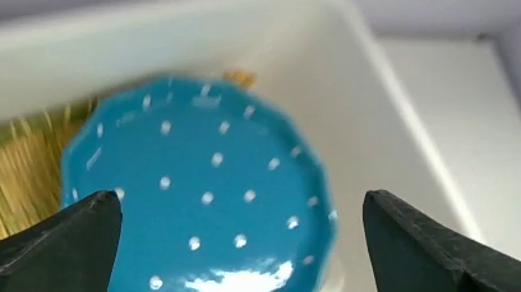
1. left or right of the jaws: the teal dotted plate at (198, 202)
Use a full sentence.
The side of the gripper that the teal dotted plate at (198, 202) is on is the left.
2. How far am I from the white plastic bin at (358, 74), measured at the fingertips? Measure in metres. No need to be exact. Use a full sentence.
Right now, the white plastic bin at (358, 74) is 0.27m from the gripper tips.
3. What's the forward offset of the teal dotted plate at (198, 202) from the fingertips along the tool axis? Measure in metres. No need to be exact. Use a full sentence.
The fingertips would draw level with the teal dotted plate at (198, 202) after a forward move of 0.11m.
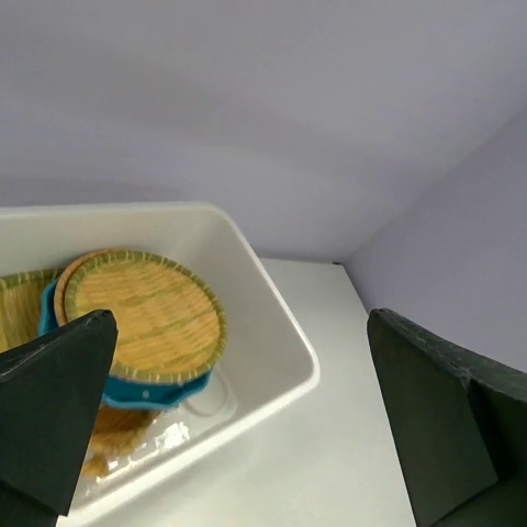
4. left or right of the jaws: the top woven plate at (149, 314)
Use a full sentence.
The side of the gripper that the top woven plate at (149, 314) is on is the left.
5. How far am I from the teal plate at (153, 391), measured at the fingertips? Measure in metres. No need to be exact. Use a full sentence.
Right now, the teal plate at (153, 391) is 0.31m from the gripper tips.
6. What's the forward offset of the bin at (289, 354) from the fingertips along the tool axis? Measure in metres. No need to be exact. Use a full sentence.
The fingertips would draw level with the bin at (289, 354) after a forward move of 0.17m.
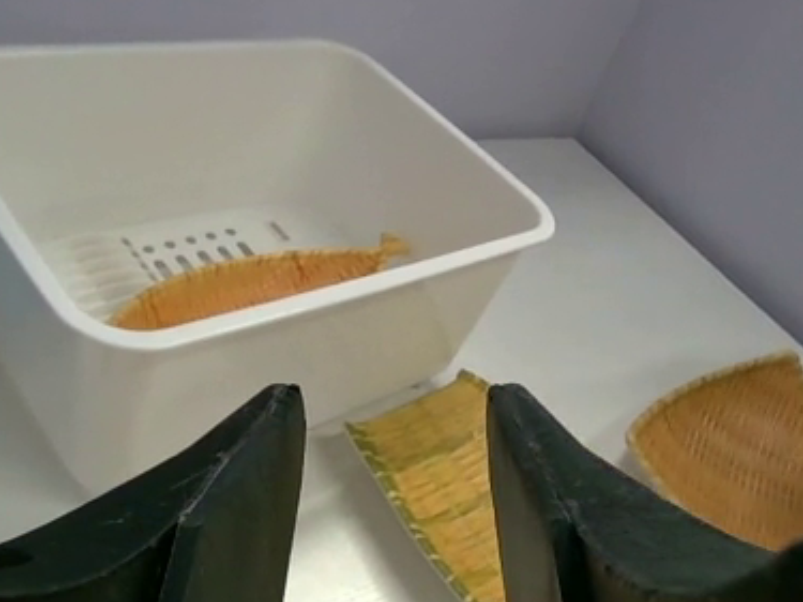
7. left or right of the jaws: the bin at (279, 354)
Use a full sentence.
The side of the gripper that the bin at (279, 354) is on is the left.
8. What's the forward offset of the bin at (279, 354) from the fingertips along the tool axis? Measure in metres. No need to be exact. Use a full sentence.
The fingertips would draw level with the bin at (279, 354) after a forward move of 0.19m.
